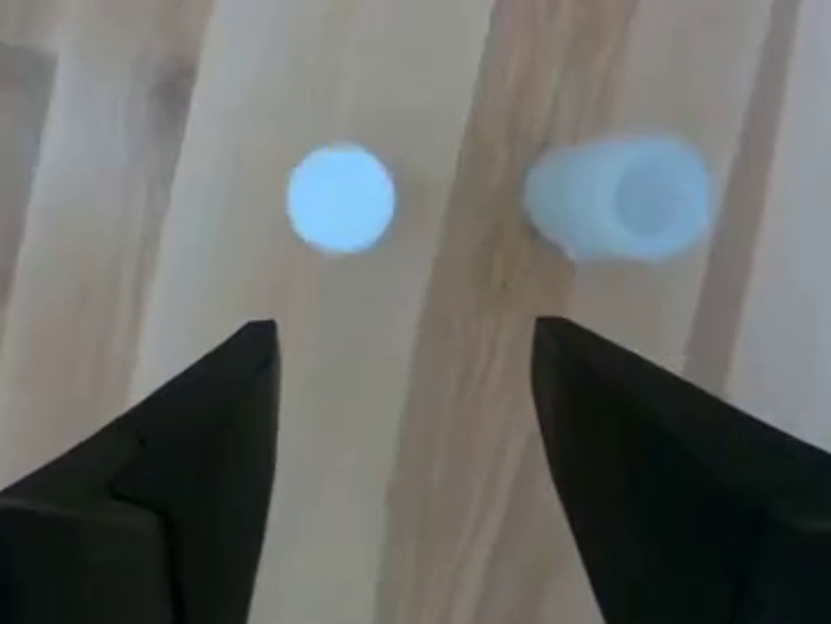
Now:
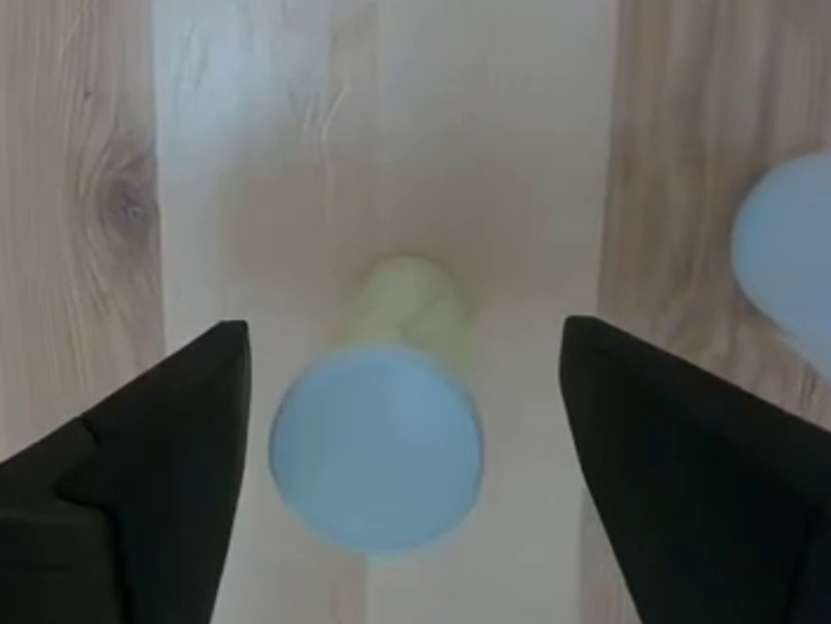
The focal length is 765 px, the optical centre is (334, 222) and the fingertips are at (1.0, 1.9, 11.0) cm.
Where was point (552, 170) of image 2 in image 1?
[433, 128]
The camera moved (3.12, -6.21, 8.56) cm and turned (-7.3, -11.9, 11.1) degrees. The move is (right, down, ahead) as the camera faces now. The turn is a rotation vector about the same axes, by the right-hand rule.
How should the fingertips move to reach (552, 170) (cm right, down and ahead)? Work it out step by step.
Same point in image 1: (433, 128)
Lens distortion: small
With the camera's turn undone = (433, 128) rotated by (7.3, 11.9, -11.1) degrees = (574, -15)
Shift in y = -15 - 170 = -185 px
Pixels from centre = -15 - 222 = -237 px
Depth = (focal length * move down - pixels from centre * move ahead) / shift = (765 * (-6.21) - (-237) * 8.56) / (-185) = (-4750.65 - (-2028.72)) / (-185) = -2721.93 / (-185) = 14.7 cm
Right of the camera = (x - centre x) * depth / focal length = (552 - 334) * 14.7 / 765 = 4.2 cm
Down from the camera = (y - centre y) * depth / focal length = (170 - 222) * 14.7 / 765 = -1.0 cm
Offset = (right, down, depth) - fingertips = (4.2, -1.0, 14.7) - (1.0, 1.9, 11.0) = (3.2, -2.9, 3.7) cm
Between the fingers? no
